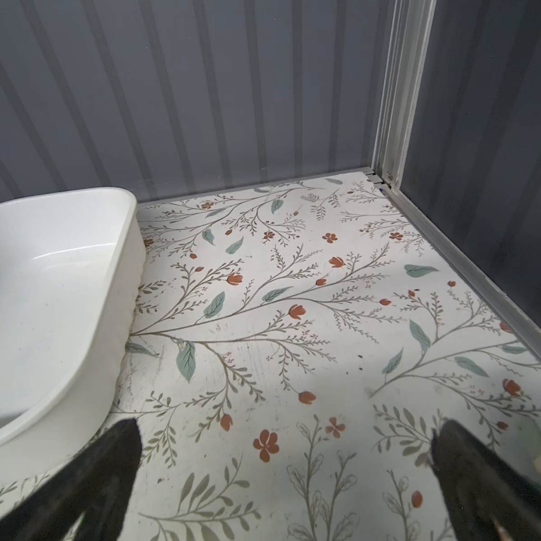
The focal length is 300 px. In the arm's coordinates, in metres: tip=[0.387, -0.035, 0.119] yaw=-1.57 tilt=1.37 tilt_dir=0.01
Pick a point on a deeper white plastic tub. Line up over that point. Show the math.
Deeper white plastic tub: at (1, 322)
Spot straight below the gripper: (290, 534)
Error right in the image ~ -0.257 m
Error up in the image ~ 0.142 m
Image right, in the arm's axes = (cos(yaw), sin(yaw)) = (cos(-1.57), sin(-1.57)) = (0.001, -1.000)
Image up, in the arm's axes = (-sin(yaw), cos(yaw)) = (1.000, 0.001)
Move = error right * image right + error up * image up = -0.257 * (0.001, -1.000) + 0.142 * (1.000, 0.001) = (0.142, 0.257) m
Target = tip + move = (0.387, -0.035) + (0.142, 0.257) = (0.529, 0.222) m
Distance to move = sqrt(0.142**2 + 0.257**2) = 0.294 m
Lined up already (within 0.02 m)? 0.294 >= 0.02, so no
